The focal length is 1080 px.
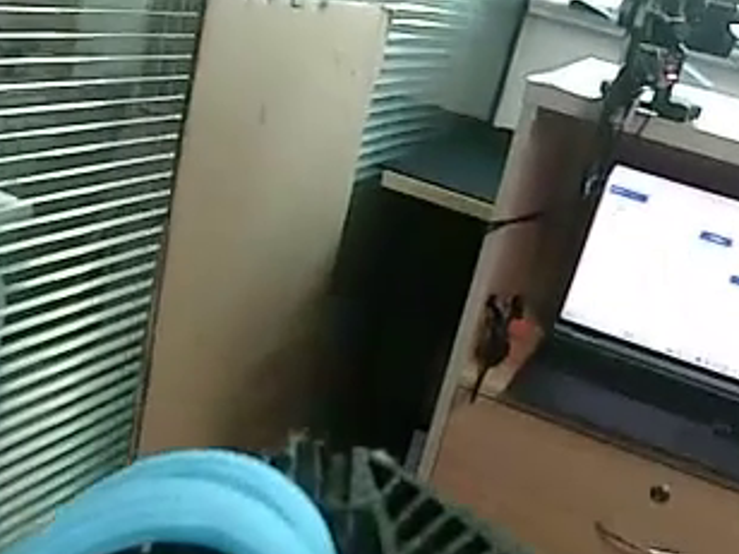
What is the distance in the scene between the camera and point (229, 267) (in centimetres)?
126.6

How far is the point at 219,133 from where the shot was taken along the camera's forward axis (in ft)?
3.816

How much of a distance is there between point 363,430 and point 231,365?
0.555 m

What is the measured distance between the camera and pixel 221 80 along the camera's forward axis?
3.731ft

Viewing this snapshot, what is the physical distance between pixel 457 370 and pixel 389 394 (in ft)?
2.314

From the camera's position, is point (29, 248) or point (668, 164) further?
point (668, 164)

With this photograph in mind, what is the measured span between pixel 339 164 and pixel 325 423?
44.7cm

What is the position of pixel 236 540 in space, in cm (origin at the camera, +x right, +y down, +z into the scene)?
(-1.3, 2.7, 10.8)

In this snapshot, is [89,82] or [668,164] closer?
[89,82]

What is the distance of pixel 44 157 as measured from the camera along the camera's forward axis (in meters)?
0.980

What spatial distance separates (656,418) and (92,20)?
0.713 metres

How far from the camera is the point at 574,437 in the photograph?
1.149 m

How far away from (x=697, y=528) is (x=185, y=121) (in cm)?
68.2

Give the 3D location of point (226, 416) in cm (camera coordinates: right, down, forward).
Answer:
(-18.3, 17.8, 137.8)

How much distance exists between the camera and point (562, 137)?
116.9 cm

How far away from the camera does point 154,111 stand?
1097mm

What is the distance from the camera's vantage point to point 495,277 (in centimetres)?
116.9

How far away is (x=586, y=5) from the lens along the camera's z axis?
195.9 cm

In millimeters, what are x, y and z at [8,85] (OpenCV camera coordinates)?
(-303, -161, 919)

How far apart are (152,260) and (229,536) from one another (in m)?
1.081
